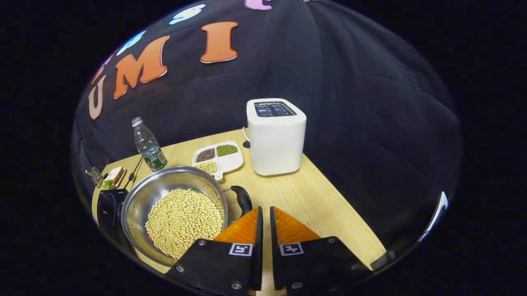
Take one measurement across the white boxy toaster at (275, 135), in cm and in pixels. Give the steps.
Actual size ≈ 10.8 cm
Edge pixels: (249, 138), (304, 133)
Apparent size = sqrt((304 - 249)^2 + (138 - 133)^2) = 55 px
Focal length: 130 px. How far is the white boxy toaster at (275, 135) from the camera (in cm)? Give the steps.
Depth = focal length * actual size / apparent size = 130 * 10.8 / 55 = 25.5 cm
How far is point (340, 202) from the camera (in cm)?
22.4
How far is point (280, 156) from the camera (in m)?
0.269
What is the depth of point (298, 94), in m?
0.589
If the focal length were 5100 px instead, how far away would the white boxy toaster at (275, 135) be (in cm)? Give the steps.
Depth = focal length * actual size / apparent size = 5100 * 10.8 / 55 = 1001.5 cm
